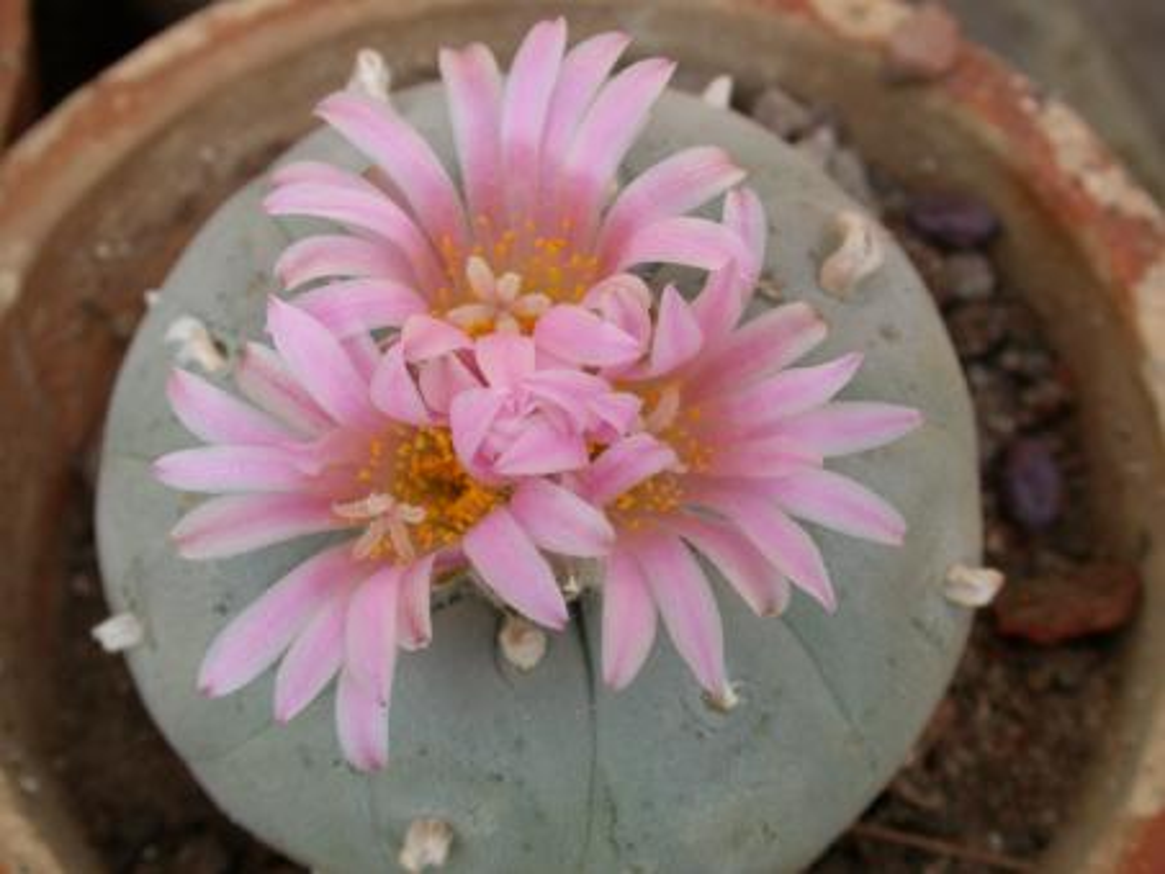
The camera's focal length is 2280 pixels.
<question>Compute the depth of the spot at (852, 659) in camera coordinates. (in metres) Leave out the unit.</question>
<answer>0.199</answer>
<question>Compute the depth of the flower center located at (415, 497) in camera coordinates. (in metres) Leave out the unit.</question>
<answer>0.186</answer>
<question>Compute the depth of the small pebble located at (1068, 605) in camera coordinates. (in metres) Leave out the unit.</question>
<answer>0.249</answer>
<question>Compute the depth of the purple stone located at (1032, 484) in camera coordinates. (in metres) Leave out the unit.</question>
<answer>0.263</answer>
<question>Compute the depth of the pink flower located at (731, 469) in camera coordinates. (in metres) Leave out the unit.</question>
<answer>0.179</answer>
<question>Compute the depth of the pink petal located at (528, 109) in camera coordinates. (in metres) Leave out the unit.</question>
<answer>0.189</answer>
